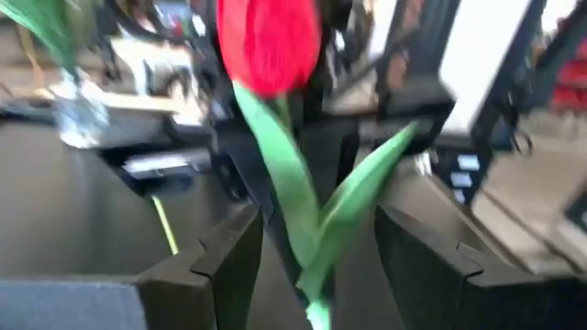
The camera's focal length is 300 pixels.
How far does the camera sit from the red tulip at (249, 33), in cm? Roughly 11 centimeters
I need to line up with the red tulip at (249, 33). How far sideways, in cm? Left 3 centimeters
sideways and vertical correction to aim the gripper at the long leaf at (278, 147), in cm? Left 2 centimeters, up 2 centimeters
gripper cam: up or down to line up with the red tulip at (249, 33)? Up
